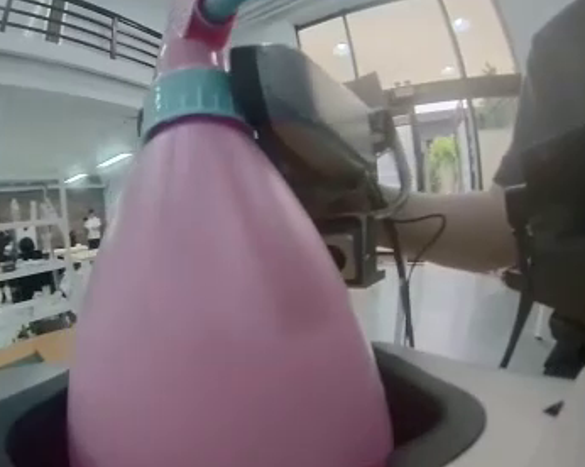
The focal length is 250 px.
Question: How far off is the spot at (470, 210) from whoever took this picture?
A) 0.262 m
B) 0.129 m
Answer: A) 0.262 m

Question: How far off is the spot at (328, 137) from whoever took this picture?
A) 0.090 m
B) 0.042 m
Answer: A) 0.090 m

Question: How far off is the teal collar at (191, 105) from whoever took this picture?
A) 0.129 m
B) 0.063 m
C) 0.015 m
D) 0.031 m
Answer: B) 0.063 m

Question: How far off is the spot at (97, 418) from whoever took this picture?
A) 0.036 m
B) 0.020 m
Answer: A) 0.036 m

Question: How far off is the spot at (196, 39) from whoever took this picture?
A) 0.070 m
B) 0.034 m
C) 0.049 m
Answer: A) 0.070 m

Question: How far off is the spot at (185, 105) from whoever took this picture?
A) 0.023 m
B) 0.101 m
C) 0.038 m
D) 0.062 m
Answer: D) 0.062 m

